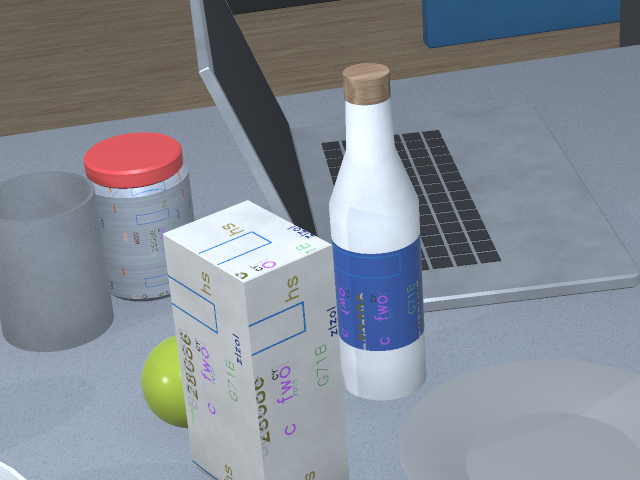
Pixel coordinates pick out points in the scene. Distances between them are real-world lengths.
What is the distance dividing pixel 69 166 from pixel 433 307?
17.74 inches

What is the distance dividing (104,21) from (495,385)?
303.3cm

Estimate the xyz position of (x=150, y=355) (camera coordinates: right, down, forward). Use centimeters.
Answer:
(-11.4, 7.8, 102.7)

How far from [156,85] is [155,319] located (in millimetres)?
2366

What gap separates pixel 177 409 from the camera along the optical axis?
1.008m

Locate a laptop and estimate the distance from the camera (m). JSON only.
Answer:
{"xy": [459, 170], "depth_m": 1.345}

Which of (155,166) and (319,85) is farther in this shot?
(319,85)

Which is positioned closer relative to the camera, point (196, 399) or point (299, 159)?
point (196, 399)

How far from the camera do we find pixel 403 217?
0.994 meters

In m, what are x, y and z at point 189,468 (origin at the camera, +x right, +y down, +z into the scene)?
(-0.085, 0.150, 0.997)

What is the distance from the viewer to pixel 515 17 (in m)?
3.584

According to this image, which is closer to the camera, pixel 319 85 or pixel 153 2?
pixel 319 85

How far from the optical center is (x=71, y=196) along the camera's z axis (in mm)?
1169

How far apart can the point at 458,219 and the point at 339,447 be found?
0.355 metres

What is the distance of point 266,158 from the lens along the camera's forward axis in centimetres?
112.9

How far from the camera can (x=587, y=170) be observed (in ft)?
4.445

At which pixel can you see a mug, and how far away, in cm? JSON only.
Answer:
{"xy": [52, 263], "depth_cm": 110.9}

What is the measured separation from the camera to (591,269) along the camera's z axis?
1.171 m

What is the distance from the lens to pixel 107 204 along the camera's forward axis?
115.8 cm
